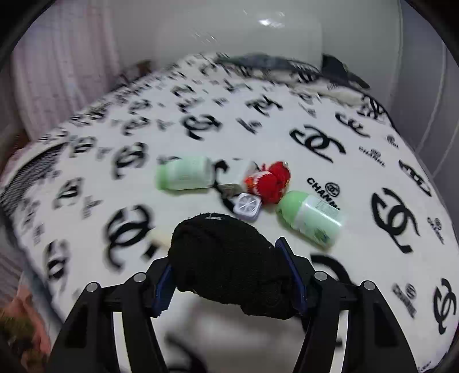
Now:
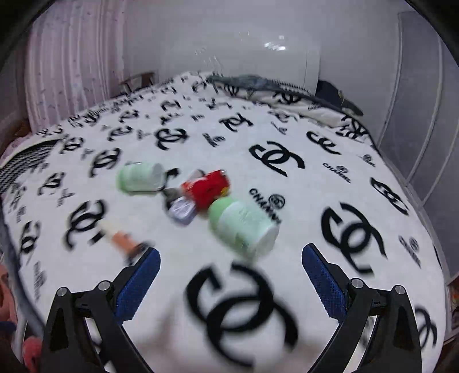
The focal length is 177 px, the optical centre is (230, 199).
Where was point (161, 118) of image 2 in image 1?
[179, 105]
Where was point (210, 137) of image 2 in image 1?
[245, 122]
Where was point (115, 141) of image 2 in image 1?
[133, 135]
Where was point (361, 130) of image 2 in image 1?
[380, 109]
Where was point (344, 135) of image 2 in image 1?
[366, 115]
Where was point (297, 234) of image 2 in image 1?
[356, 220]
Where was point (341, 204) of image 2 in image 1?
[384, 189]
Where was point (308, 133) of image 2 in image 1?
[337, 115]
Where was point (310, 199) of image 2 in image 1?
[358, 185]
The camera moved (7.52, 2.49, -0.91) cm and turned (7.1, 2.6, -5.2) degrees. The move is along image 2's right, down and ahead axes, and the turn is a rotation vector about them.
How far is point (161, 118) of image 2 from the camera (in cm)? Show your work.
Match in image 1: (179, 105)
Lens distortion: too large to triangulate
Depth ≈ 54.3 cm
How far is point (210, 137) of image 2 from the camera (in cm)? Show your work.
Match in image 1: (245, 122)
Lens distortion: too large to triangulate
Depth ≈ 39.3 cm
